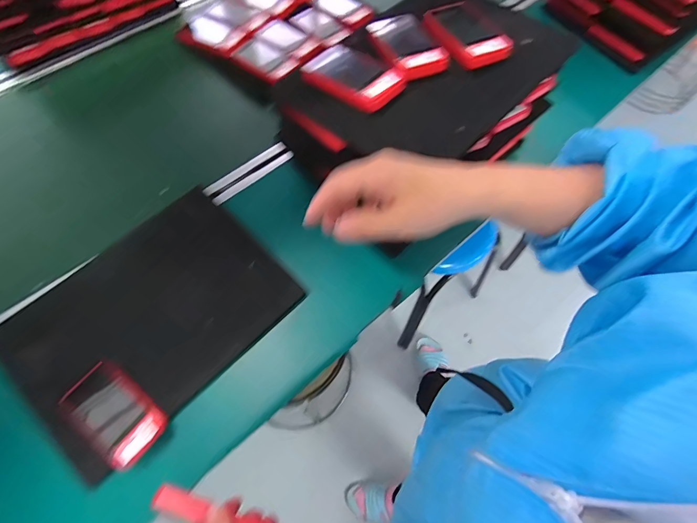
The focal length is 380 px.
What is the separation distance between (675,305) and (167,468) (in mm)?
577

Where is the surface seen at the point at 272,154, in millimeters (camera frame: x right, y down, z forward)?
(-118, -165, 593)

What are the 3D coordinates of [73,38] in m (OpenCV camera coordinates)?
(-0.514, -0.417, 0.717)

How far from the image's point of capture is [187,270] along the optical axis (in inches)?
23.45

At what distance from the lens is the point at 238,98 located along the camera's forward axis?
0.71 meters

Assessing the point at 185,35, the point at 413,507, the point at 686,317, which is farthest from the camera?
the point at 185,35

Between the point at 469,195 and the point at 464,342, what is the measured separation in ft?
3.57

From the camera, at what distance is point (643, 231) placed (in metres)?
0.30

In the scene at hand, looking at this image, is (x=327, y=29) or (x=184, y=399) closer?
(x=184, y=399)

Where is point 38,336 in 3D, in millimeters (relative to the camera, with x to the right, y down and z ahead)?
(-398, 96, 492)

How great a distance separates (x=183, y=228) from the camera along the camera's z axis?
0.59m

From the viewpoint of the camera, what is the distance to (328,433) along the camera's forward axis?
125.5 cm

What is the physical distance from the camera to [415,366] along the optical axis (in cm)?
120.1

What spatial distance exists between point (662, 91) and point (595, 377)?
74.29 inches

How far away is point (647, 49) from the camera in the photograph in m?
0.75

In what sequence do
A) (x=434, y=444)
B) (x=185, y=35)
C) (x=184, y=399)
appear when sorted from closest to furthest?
(x=434, y=444) < (x=184, y=399) < (x=185, y=35)

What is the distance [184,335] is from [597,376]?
1.746ft

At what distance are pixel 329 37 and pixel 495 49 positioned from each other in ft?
1.21

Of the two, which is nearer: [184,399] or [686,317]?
[686,317]

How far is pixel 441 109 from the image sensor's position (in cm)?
48.8

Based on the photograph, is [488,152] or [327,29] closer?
[488,152]

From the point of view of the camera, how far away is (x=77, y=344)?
0.51m

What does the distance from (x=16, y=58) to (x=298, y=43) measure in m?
0.51
